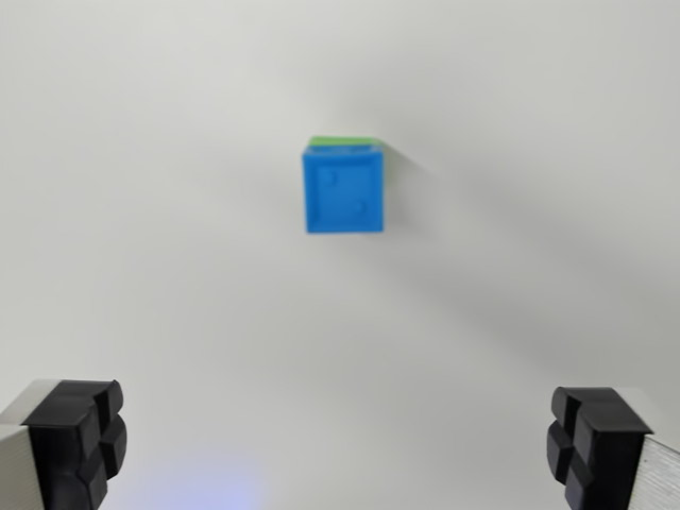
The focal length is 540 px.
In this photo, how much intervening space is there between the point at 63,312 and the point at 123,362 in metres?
0.07

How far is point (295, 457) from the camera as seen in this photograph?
554 mm

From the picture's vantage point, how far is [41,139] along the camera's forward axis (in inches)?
18.32

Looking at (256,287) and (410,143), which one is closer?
(410,143)

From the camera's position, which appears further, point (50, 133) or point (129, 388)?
point (129, 388)

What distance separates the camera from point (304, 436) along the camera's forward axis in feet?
1.80

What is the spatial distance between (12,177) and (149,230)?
12.4 centimetres

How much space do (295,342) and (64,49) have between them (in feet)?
1.05

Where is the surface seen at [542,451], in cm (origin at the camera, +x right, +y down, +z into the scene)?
(19.7, 19.7, 54.9)

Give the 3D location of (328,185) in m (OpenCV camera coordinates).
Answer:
(-0.013, -0.048, 0.359)

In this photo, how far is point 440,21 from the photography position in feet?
1.44

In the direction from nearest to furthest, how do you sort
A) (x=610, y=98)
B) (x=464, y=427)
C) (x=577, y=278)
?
(x=610, y=98) → (x=577, y=278) → (x=464, y=427)

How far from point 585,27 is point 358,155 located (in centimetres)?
23.7

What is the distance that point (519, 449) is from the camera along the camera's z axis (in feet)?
1.80

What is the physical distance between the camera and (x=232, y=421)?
21.37 inches

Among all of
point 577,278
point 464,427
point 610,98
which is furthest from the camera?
point 464,427

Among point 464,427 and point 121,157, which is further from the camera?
point 464,427

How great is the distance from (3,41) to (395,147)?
1.099ft

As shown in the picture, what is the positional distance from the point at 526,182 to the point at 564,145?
4.3cm

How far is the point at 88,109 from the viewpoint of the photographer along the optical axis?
45.9 cm

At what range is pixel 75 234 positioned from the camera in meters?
0.49

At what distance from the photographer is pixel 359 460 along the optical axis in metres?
0.56

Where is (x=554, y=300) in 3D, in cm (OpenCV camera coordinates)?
(19.2, 4.1, 50.5)
